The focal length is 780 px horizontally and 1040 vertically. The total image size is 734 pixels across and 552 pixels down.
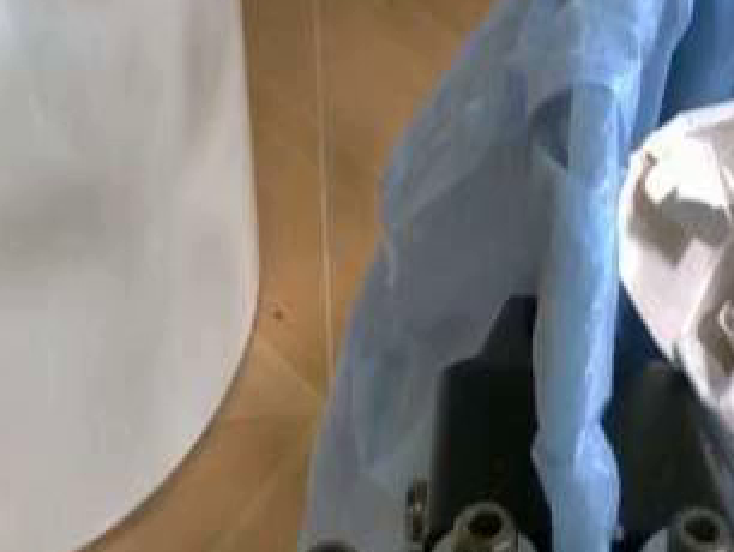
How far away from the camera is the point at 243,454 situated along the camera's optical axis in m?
0.518

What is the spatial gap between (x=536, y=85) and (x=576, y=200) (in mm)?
16

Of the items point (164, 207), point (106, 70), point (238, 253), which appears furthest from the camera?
point (238, 253)

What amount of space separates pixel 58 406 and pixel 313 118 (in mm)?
310

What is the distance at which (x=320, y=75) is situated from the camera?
0.683m

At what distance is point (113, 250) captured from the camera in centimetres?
38.1

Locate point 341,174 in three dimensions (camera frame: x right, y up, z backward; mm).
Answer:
(-17, 60, -632)

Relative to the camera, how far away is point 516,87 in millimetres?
113

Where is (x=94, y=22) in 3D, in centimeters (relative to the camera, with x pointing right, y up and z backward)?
(-10.0, 7.1, -31.6)

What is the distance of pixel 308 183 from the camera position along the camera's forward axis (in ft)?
2.056

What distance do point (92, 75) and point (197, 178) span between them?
0.322 ft

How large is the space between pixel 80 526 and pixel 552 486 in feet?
1.418

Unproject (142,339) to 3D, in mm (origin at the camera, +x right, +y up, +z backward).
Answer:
(-115, -26, -428)

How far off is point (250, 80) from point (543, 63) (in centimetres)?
59.7

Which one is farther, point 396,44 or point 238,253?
point 396,44

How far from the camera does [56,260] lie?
0.358 m

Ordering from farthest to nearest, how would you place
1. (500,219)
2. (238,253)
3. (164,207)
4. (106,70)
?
1. (238,253)
2. (164,207)
3. (106,70)
4. (500,219)

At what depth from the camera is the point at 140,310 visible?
41.6 centimetres

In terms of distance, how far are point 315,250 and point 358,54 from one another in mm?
168

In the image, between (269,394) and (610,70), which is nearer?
(610,70)

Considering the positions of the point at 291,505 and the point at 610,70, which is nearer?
the point at 610,70

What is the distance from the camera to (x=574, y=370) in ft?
0.294

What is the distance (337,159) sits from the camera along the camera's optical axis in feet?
2.098
